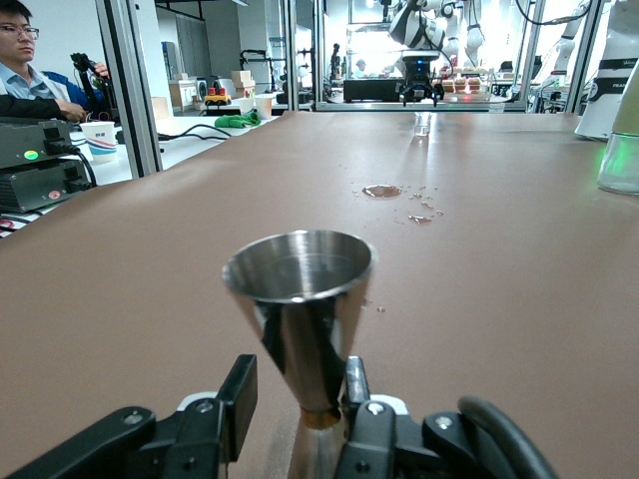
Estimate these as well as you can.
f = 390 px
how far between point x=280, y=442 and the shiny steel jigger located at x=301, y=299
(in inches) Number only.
5.0
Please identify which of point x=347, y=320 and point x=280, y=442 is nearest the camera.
point x=347, y=320
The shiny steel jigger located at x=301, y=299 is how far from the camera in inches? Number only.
4.2
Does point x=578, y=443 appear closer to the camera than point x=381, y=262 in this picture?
Yes
